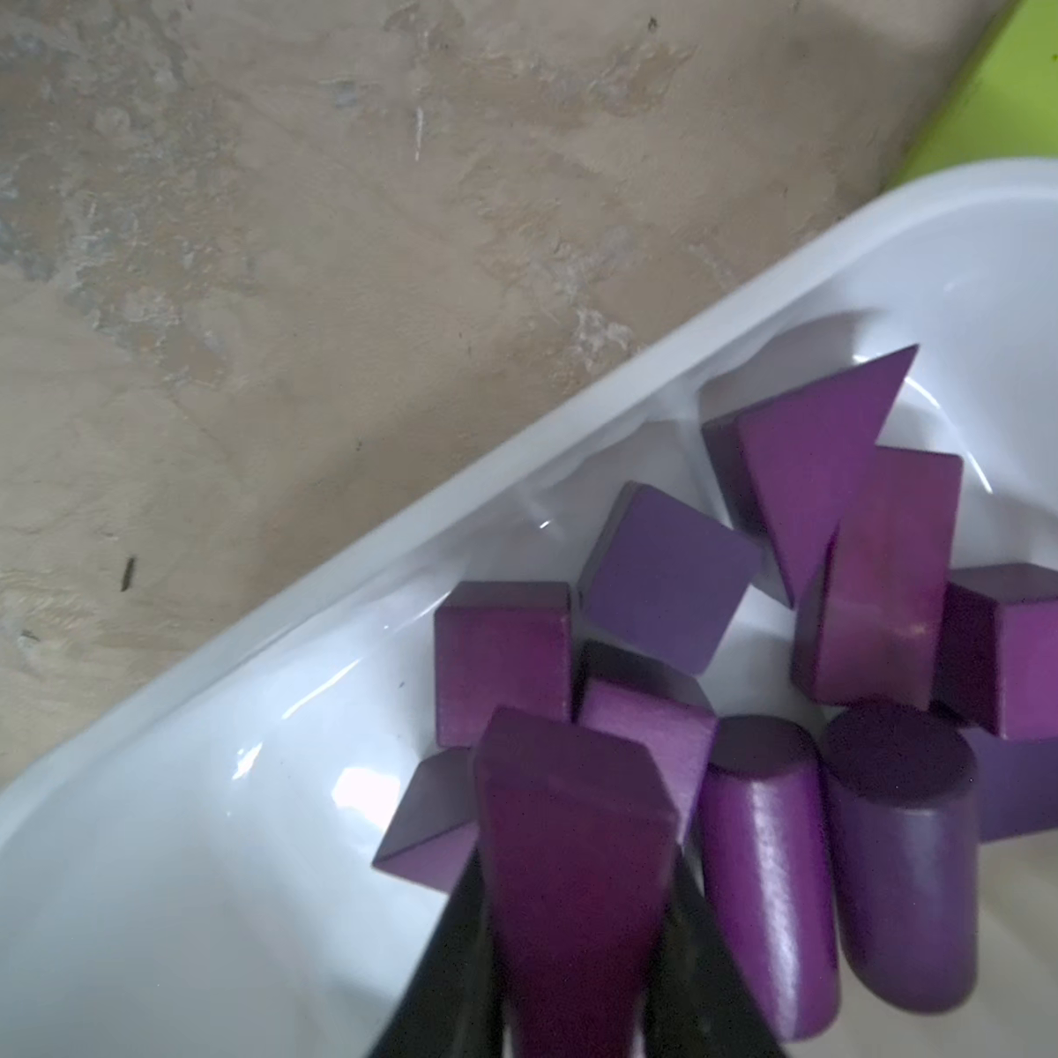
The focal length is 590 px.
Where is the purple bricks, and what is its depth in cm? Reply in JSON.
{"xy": [885, 587], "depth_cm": 13.9}
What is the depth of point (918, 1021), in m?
0.131
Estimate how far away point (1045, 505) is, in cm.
13.8
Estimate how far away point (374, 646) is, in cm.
15.5
